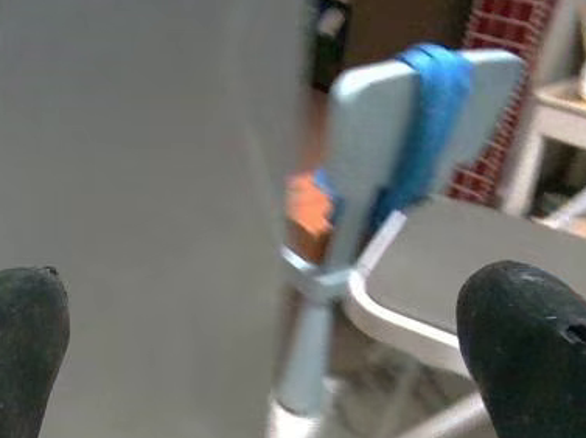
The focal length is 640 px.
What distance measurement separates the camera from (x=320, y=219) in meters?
1.05

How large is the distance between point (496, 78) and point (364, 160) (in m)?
0.26

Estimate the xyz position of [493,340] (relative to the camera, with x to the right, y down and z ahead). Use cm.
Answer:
(3.0, 1.8, 9.6)

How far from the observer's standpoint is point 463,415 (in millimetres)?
765

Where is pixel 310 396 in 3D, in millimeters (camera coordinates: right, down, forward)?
(31, 323, 1128)

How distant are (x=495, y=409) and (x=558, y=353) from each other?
0.063 ft

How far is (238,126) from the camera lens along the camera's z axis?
40.1cm

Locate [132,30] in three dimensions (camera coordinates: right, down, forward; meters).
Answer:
(-0.078, -0.091, 0.305)

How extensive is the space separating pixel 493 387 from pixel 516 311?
0.01 metres

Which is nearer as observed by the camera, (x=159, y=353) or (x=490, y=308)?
(x=490, y=308)

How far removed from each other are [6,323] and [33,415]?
0.02 m

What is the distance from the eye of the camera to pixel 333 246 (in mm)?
1024

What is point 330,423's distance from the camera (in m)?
1.12

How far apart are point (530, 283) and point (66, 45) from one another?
242mm

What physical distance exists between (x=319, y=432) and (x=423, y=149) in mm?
518

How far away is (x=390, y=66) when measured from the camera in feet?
2.93

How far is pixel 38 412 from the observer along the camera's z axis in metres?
0.09

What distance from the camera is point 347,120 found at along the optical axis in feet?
2.85

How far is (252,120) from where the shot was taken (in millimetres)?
413
